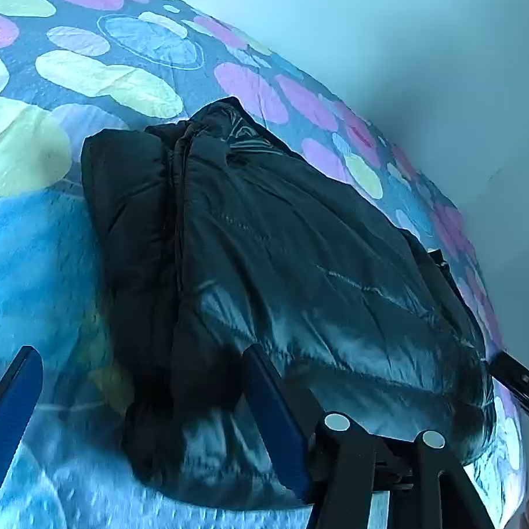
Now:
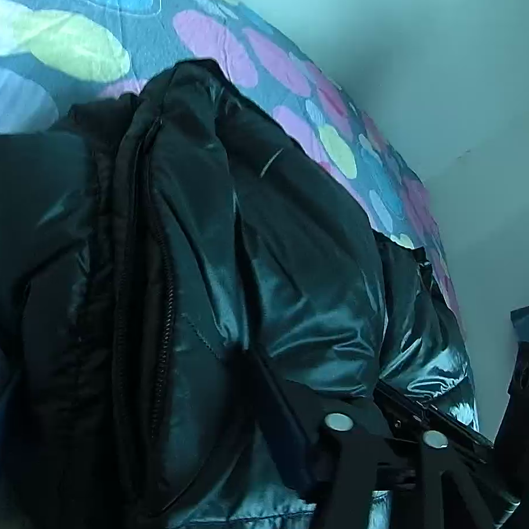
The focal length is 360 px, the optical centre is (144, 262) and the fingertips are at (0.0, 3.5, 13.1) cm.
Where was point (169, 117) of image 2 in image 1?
[204, 130]
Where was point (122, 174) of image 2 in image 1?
[176, 159]
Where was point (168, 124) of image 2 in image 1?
[209, 135]
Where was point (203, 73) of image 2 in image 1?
[227, 106]
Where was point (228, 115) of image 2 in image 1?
[243, 136]
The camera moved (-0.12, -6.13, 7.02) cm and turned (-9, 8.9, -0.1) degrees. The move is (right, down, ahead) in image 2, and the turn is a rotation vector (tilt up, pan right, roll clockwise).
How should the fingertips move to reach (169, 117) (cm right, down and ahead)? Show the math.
Same point in image 1: (204, 130)
Lens distortion: too large to triangulate
Estimated depth ≈ 13.7 cm
Right of the camera ≈ 1.0 cm
Down from the camera ≈ -5.9 cm
From the fingertips = (right, down, depth) - fingertips = (1.0, -5.9, 13.7) - (0.0, 3.5, 13.1) = (1.0, -9.4, 0.6) cm
Is that point where the fingertips would close? no
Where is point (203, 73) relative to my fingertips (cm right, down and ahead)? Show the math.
Same point in image 1: (227, 106)
Lens distortion: too large to triangulate
Estimated depth ≈ 16.4 cm
Right of the camera ≈ 3.0 cm
Down from the camera ≈ -9.6 cm
From the fingertips = (right, down, depth) - fingertips = (3.0, -9.6, 16.4) - (0.0, 3.5, 13.1) = (3.0, -13.1, 3.3) cm
Is that point where the fingertips would close? no
